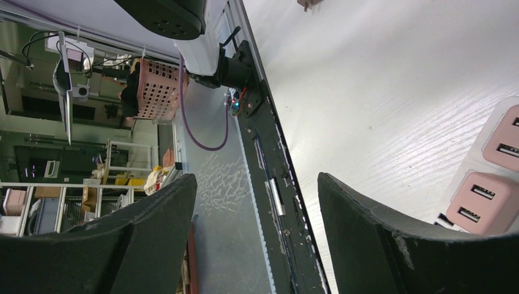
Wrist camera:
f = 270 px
To centre the white power strip at (474, 163), which direction would be productive to pan, left or right?
Answer:
right
Sweeping upward from the bottom border of the picture, would the pink USB plug at (483, 208) be reached before the white power strip at (474, 163)?
Answer:
yes
Pushing the white power strip at (474, 163) leftward: does that bring it nearer the image centre?
Answer:
yes
